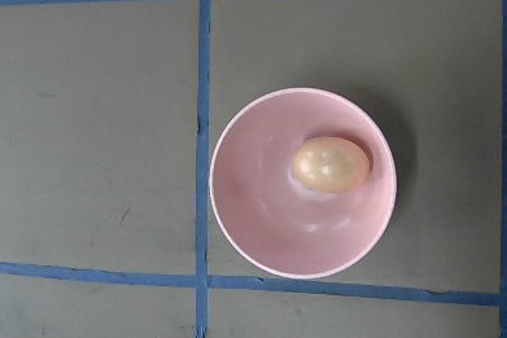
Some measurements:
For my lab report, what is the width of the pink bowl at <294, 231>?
133 mm
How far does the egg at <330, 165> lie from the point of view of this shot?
437 mm
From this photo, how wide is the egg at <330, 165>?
40 mm
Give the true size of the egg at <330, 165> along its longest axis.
57 mm
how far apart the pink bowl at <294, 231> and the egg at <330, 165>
69 mm
